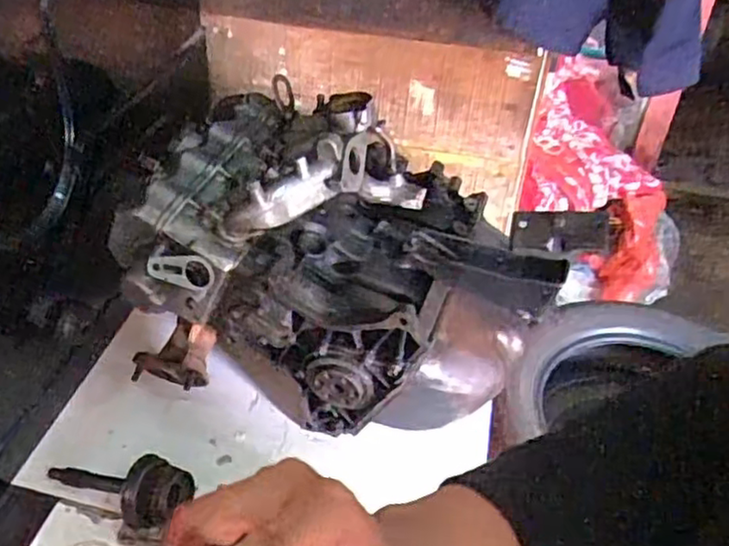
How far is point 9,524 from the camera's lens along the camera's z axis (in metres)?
0.751

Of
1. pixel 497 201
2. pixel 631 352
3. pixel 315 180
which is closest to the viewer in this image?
pixel 315 180

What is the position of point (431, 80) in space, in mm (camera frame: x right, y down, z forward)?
(97, -284, 988)

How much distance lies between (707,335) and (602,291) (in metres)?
0.607

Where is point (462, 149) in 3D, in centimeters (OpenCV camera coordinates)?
(15.3, -19.5, 106.3)

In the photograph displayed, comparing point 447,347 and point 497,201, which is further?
point 497,201

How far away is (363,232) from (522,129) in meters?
0.351

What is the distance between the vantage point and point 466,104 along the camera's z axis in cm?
101.5

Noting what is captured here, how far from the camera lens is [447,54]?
0.962m

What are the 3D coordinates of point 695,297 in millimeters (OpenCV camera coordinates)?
(1016, 74, 2136)

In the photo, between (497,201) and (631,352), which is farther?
(631,352)

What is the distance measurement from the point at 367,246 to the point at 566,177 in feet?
3.970

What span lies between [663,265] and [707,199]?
1.526ft

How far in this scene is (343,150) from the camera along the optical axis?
2.448 ft

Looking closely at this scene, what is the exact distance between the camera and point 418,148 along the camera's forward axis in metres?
1.069

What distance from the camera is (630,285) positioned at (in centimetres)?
188.5

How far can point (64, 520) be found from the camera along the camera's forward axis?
767 mm

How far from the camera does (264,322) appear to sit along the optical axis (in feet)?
2.508

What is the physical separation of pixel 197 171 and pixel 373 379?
1.049 feet

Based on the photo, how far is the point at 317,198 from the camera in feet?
2.446

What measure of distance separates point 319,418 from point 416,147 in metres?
0.465

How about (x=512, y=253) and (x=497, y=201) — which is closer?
(x=512, y=253)

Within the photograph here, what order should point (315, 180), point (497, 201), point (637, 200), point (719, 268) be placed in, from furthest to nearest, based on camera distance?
point (719, 268), point (637, 200), point (497, 201), point (315, 180)
